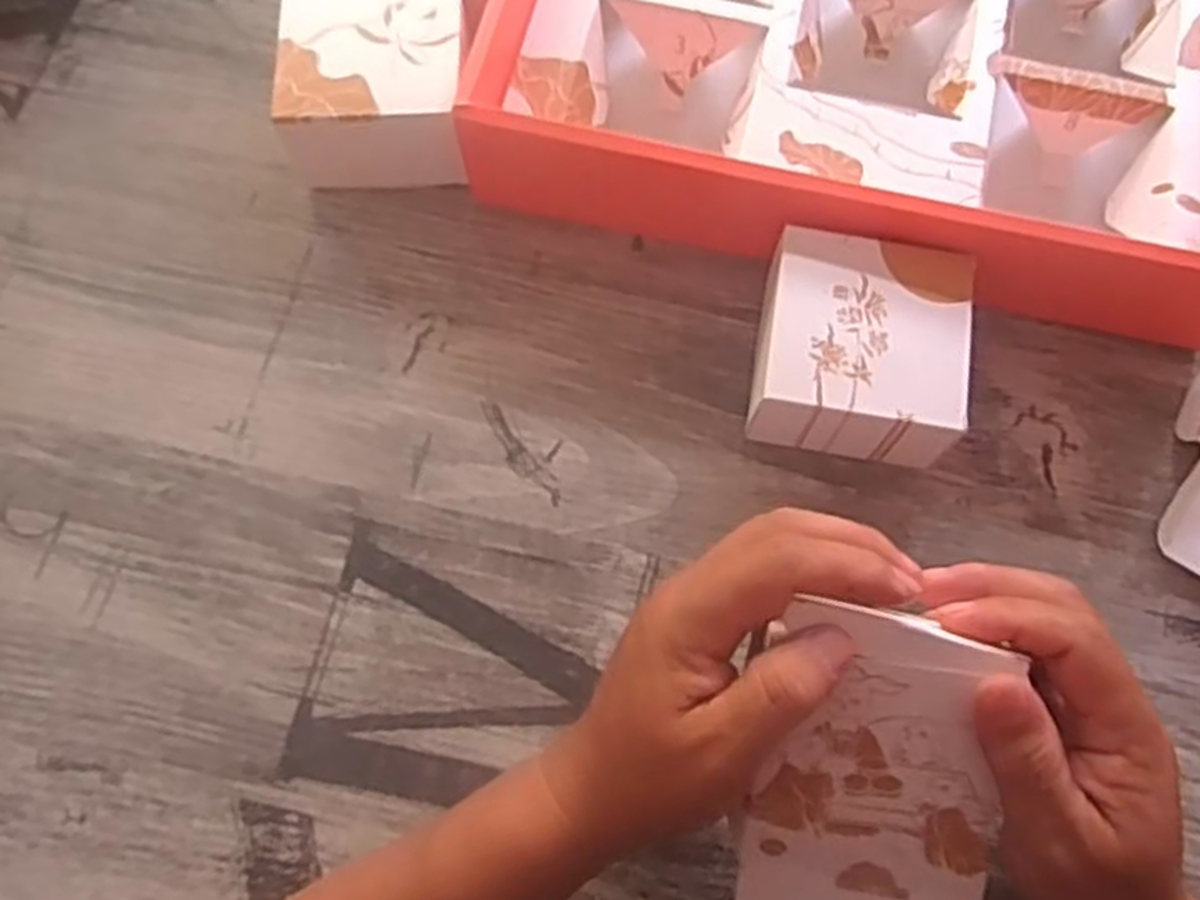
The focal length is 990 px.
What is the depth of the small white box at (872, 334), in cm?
44.7
